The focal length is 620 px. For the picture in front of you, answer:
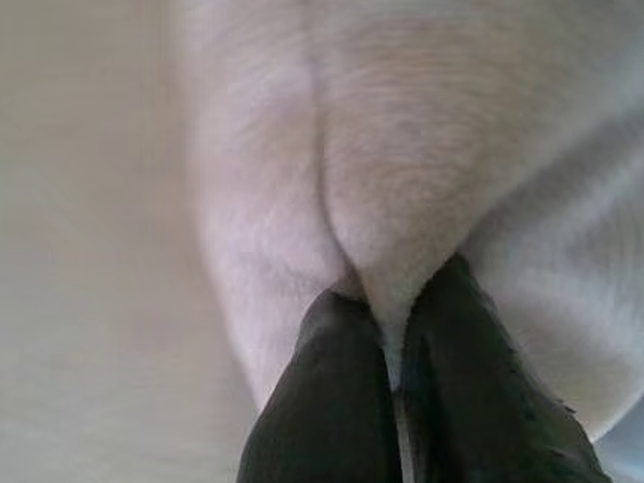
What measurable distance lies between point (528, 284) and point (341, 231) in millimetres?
31

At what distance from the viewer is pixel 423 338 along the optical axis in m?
0.070

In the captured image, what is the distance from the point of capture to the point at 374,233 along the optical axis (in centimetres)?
7.5

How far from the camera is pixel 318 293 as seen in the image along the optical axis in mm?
79

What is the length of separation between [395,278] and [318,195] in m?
0.015

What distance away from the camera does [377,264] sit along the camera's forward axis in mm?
75

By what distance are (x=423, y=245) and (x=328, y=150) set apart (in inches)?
0.66

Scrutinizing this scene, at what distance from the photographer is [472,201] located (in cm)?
7.7

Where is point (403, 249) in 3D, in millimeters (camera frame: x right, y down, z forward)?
(10, 1, 75)

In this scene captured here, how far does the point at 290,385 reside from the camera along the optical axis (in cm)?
6.8

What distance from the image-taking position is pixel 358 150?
0.079 m

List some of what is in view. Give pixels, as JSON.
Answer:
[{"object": "pillow", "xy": [444, 92]}]

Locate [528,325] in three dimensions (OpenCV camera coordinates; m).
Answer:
(0.031, 0.013, 0.092)

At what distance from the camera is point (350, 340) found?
0.070 m

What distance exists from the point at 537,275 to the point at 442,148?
28 millimetres
